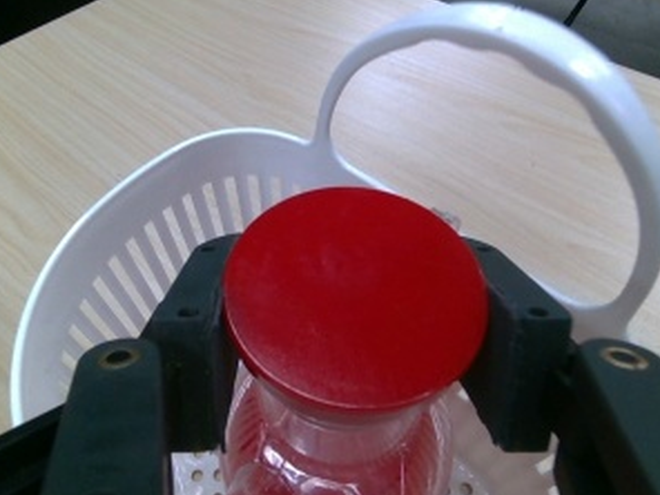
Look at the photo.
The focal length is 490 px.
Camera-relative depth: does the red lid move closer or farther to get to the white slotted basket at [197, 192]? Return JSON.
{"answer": "farther"}

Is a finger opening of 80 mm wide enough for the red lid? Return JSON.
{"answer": true}

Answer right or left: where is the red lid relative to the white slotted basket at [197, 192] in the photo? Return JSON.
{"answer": "right"}

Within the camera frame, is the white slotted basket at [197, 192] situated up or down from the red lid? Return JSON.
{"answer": "up"}

